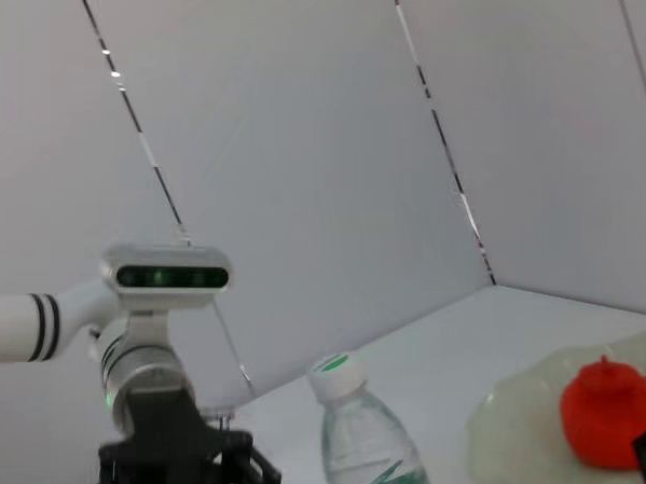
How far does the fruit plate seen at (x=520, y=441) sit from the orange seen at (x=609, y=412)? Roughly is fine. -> 79 mm
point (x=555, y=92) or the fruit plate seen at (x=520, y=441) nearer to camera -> the fruit plate seen at (x=520, y=441)
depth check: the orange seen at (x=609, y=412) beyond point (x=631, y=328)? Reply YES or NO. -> NO
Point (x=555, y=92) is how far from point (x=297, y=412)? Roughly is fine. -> 483 mm
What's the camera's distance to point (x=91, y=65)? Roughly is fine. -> 848 mm
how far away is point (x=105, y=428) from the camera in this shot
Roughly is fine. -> 879 mm
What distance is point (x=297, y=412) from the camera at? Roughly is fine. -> 818 mm
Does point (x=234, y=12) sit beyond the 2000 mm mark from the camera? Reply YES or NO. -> NO
